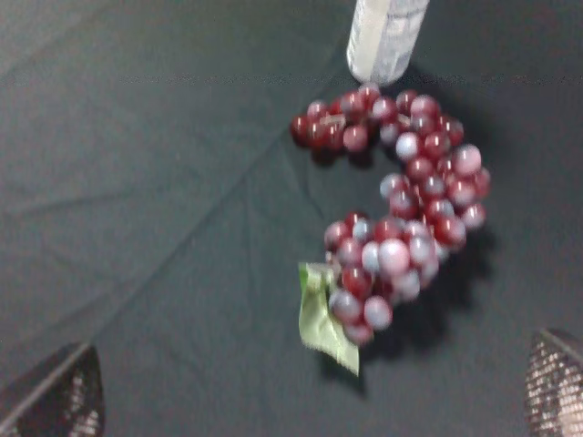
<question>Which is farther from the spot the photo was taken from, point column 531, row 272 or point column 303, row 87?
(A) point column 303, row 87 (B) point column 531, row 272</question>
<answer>A</answer>
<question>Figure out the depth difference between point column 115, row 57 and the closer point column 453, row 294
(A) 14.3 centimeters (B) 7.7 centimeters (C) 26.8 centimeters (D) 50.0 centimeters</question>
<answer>B</answer>
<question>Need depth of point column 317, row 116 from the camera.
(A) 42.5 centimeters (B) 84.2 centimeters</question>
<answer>A</answer>
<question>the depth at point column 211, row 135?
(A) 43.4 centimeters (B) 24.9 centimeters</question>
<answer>A</answer>
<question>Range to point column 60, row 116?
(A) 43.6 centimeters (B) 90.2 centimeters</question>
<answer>A</answer>
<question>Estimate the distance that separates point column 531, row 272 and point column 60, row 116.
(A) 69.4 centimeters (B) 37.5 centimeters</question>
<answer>B</answer>
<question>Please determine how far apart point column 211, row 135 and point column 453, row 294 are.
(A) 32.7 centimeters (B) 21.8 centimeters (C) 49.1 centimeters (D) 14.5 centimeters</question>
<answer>B</answer>
